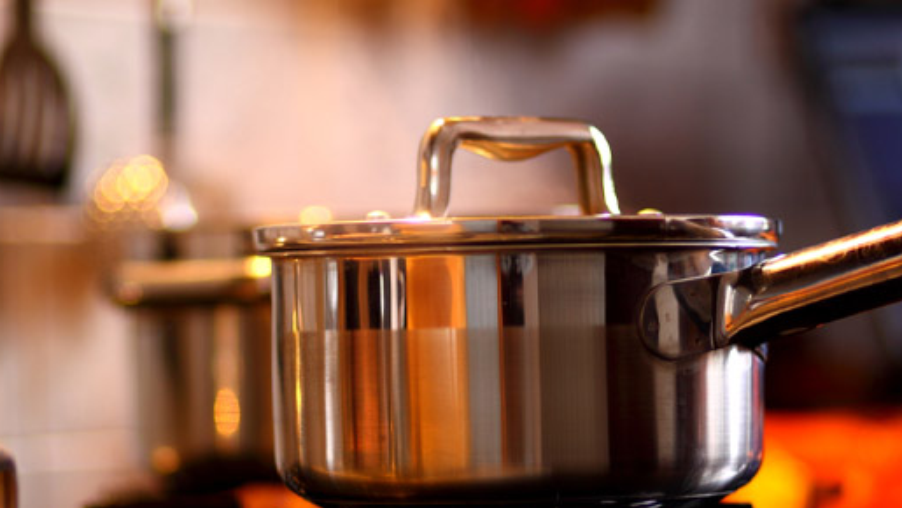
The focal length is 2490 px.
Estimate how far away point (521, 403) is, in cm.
80.0
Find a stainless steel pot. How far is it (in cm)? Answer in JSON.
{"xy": [202, 368], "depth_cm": 130.1}
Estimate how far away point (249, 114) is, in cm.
167.7
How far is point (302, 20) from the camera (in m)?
1.72
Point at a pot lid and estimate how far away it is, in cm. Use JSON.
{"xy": [515, 228], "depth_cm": 79.6}
